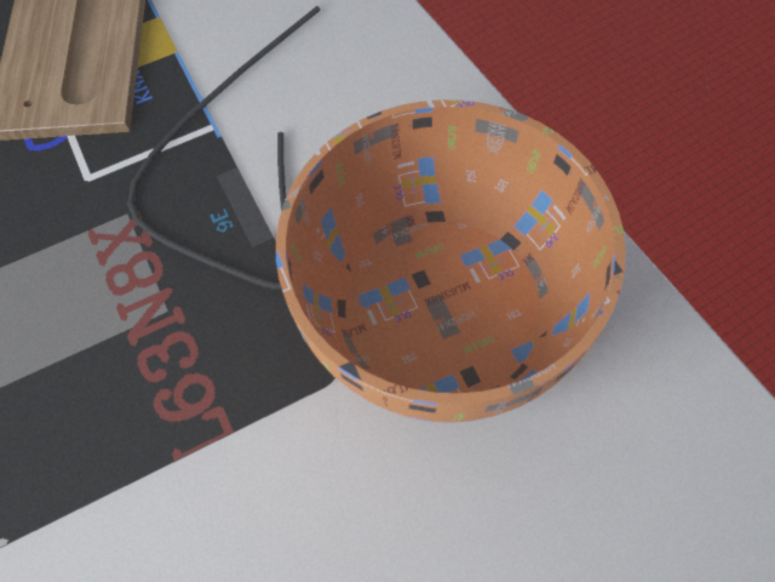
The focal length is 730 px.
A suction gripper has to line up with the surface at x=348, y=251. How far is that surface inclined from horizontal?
approximately 57 deg
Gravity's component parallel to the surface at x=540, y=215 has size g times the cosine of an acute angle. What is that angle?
approximately 20 deg
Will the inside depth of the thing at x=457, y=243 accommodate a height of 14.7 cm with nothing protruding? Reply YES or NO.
NO
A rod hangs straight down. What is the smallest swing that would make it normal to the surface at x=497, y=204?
approximately 63 deg
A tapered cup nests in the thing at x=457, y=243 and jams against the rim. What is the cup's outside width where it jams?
approximately 13.5 cm
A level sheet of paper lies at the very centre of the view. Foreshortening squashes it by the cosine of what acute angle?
approximately 26 deg
